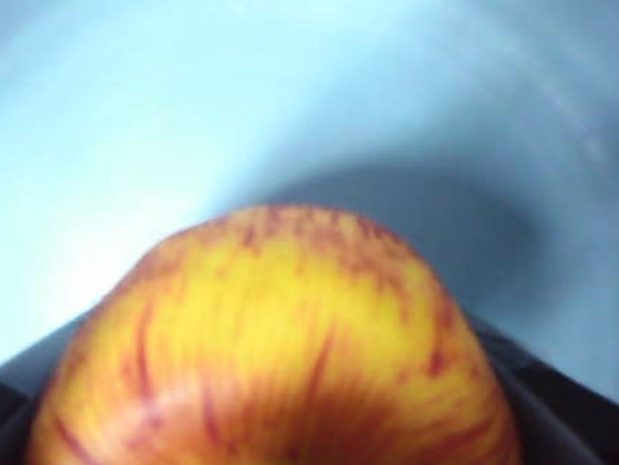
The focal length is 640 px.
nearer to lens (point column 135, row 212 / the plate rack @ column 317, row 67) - not in view
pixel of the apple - column 272, row 369
